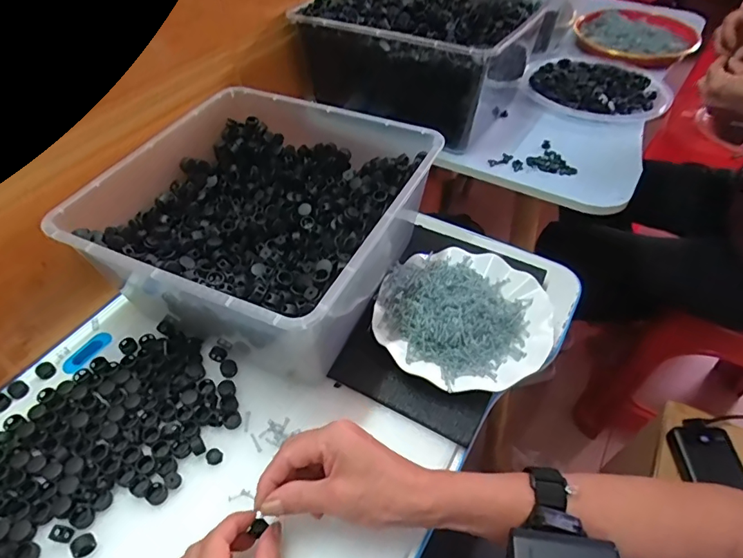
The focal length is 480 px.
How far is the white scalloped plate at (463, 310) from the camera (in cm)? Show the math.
Edge pixels: (371, 321), (553, 321)
Real span ~ 19.5 cm
Span in pixels = 553 - 371 = 182 px
Distance from the camera = focal length * real span / span in pixels = 480 * 19.5 / 182 = 51.4 cm
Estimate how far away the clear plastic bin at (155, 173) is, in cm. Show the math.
Edge pixels: (45, 214), (344, 344)
Real span ~ 35.9 cm
Span in pixels = sqrt((344 - 45)**2 + (344 - 214)**2) = 326 px
Distance from the camera = focal length * real span / span in pixels = 480 * 35.9 / 326 = 52.9 cm
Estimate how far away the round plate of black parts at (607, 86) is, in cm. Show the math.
Edge pixels: (523, 80), (672, 101)
Real span ~ 25.3 cm
Span in pixels = sqrt((672 - 523)**2 + (101 - 80)**2) = 150 px
Distance from the camera = focal length * real span / span in pixels = 480 * 25.3 / 150 = 81.0 cm
